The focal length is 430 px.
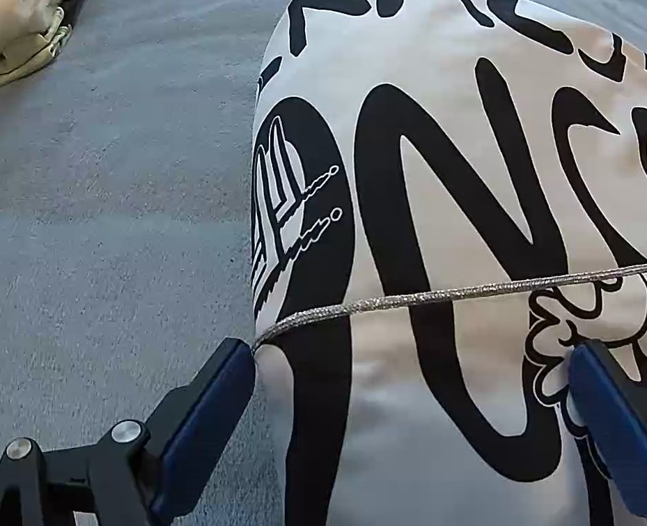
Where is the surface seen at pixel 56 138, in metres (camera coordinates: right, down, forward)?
(-0.171, -0.071, 0.222)

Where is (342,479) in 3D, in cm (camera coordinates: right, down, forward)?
(0.2, 5.2, 9.4)

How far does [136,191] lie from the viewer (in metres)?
0.202

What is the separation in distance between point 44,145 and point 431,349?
9.90 inches

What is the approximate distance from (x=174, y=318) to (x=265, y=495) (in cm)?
7.9

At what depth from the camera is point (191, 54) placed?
10.31 inches

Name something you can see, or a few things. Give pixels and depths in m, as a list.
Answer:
- grey bed cover [60, 244]: 0.186 m

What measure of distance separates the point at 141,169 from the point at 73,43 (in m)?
0.178

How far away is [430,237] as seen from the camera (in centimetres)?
11.5

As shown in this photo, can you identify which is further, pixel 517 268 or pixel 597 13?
pixel 597 13

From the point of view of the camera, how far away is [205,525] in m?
0.136

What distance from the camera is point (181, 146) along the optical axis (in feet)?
0.716

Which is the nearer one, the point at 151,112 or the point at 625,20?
the point at 151,112

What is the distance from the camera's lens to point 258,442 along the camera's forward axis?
0.153m

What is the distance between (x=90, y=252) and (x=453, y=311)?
0.167 meters

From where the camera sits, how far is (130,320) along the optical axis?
6.69 inches

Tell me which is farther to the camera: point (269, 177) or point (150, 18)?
point (150, 18)

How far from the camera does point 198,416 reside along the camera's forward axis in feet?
0.281
